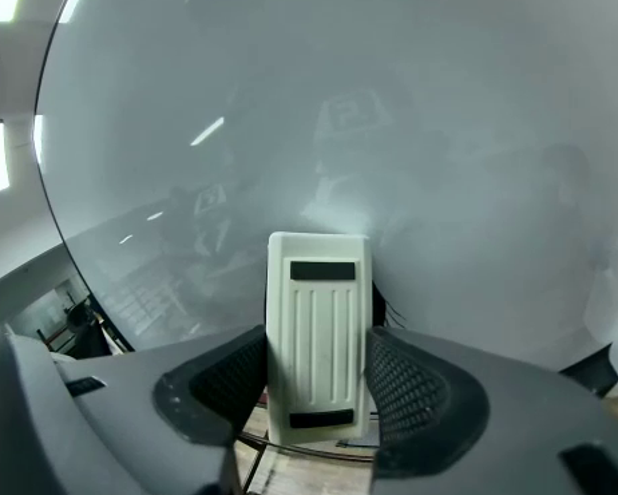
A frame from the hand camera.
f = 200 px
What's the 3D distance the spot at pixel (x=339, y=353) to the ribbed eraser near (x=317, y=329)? 1.7 centimeters.
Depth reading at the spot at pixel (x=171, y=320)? 27.2 centimeters.
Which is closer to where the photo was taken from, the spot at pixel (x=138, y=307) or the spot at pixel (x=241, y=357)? The spot at pixel (x=241, y=357).
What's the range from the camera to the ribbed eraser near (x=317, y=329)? 9.8 centimeters.
